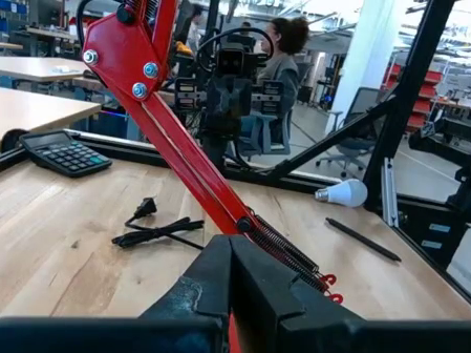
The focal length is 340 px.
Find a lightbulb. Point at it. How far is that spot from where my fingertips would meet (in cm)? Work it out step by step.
Where the fingertips would meet: at (232, 251), depth ≈ 11.0 cm
Lightbulb: at (343, 194), depth ≈ 72.1 cm
Ahead = object depth − fingertip depth = 72.1 − 11.0 = 61.1 cm
Right of the fingertips ≈ 29.2 cm
Down from the fingertips ≈ -1.3 cm
Total distance = √(ahead² + right² + down²) = √(61.1² + 29.2² + (-1.3)²) = 67.7 cm
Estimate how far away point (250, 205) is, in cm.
65.5
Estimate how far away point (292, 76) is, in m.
2.36
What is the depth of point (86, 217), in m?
0.50
